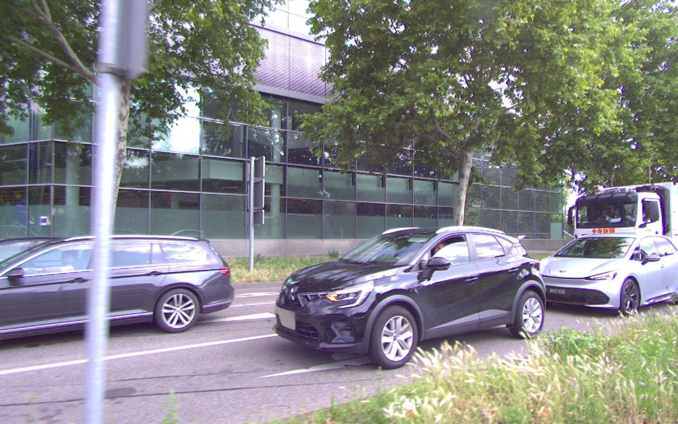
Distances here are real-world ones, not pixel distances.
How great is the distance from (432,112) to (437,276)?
143 inches

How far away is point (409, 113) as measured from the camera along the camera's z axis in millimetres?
2418

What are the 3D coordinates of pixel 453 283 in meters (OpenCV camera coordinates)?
(1.41, 0.85, 5.31)

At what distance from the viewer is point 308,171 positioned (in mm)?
35503

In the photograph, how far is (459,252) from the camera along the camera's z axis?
7644 mm

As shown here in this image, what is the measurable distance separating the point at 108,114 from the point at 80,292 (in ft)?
36.4

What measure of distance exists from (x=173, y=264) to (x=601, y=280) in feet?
27.5

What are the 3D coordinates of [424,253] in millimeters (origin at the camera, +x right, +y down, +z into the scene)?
(442, 208, 2222)

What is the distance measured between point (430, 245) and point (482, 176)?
2052 cm

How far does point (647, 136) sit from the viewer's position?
2574cm

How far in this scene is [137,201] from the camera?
20914 millimetres

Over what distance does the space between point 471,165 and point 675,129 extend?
11.3 m

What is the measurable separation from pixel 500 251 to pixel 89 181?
19406 millimetres

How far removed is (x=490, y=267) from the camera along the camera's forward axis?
576 centimetres

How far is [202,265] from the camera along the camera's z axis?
21.9 ft

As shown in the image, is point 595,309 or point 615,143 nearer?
point 595,309

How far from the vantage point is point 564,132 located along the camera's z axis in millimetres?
32194

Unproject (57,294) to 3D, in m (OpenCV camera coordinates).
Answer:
(-3.82, 1.07, 5.55)

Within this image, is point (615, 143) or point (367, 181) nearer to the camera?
point (615, 143)

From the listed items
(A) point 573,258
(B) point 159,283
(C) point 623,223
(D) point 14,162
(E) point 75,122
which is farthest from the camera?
(D) point 14,162

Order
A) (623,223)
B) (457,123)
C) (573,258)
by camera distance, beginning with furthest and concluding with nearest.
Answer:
(623,223) > (573,258) > (457,123)

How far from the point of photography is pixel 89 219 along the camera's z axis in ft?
64.2

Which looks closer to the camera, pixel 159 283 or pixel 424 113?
pixel 424 113
